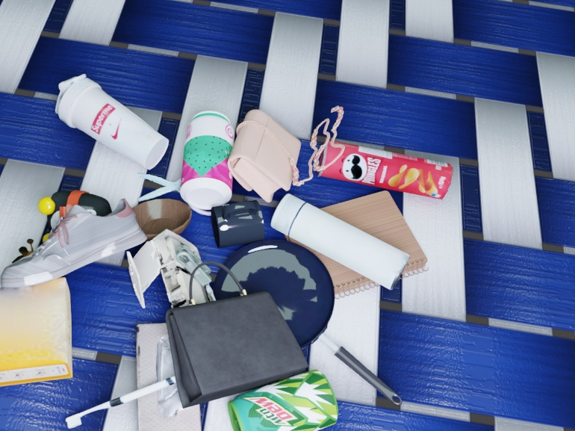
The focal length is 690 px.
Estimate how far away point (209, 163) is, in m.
1.160
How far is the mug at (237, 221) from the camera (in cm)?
114.9
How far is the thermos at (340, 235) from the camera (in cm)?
113.7
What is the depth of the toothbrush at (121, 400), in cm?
98.3
